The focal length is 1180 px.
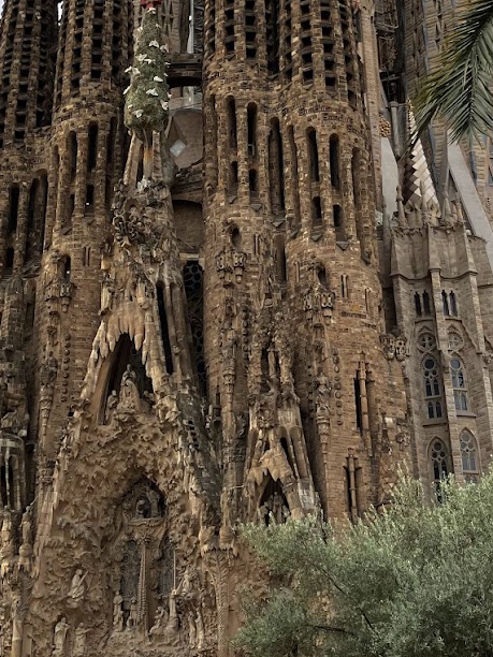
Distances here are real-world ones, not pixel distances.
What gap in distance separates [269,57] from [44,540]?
752 inches

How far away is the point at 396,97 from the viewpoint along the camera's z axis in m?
59.7

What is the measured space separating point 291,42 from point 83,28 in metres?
8.90

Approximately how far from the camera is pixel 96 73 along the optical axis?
44.8 meters

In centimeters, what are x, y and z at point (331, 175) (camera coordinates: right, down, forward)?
(289, -521, 3988)

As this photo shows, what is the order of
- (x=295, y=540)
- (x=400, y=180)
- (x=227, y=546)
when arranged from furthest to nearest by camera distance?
1. (x=400, y=180)
2. (x=227, y=546)
3. (x=295, y=540)

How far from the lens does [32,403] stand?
41.5m

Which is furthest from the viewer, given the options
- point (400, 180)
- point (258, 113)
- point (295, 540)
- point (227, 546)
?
point (400, 180)

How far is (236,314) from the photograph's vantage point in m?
37.9

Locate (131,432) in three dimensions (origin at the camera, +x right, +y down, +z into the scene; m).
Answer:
(-3.65, 3.25, 37.78)

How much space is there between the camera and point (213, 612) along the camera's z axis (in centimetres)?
3458

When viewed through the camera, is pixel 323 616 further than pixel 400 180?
No

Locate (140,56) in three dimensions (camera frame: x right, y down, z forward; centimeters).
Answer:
(-391, -1000, 4248)

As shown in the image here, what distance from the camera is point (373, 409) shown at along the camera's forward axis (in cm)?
3674

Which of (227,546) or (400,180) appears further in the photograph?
(400,180)

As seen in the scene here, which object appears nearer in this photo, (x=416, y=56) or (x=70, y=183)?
(x=70, y=183)

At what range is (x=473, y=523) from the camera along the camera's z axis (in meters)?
17.8

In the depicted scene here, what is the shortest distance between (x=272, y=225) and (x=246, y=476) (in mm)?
9111

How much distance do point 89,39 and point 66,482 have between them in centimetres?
1785

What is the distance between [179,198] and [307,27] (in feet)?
26.2

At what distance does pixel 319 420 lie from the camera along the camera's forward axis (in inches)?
1398

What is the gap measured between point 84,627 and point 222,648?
5578mm

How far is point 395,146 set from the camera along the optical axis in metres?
53.4
